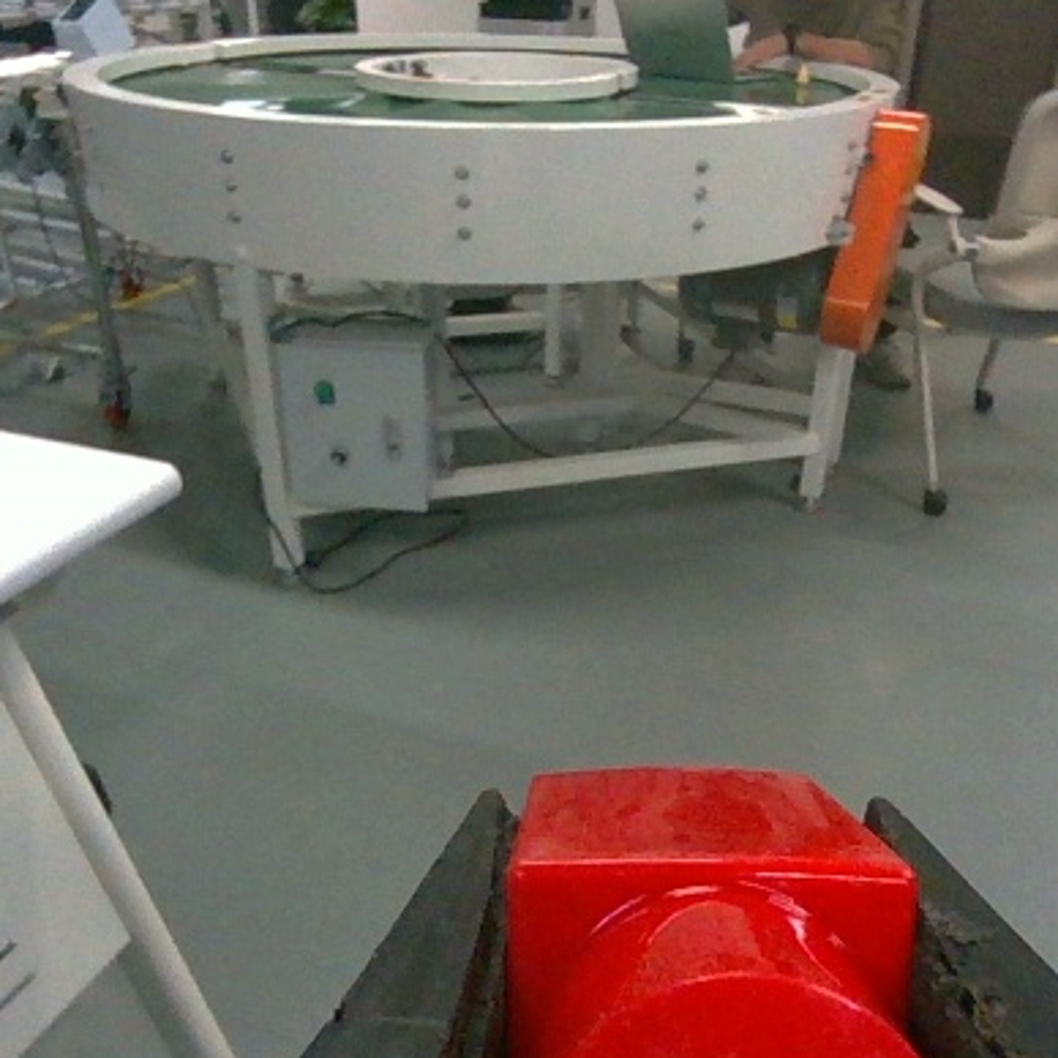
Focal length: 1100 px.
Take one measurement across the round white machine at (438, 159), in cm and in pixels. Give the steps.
Physical size ≈ 135.6 cm
Edges: (85, 159), (860, 159)
Size in the image = 860 - 85 = 775 px
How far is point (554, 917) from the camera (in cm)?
8.3
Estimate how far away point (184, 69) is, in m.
2.40
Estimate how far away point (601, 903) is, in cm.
8.4
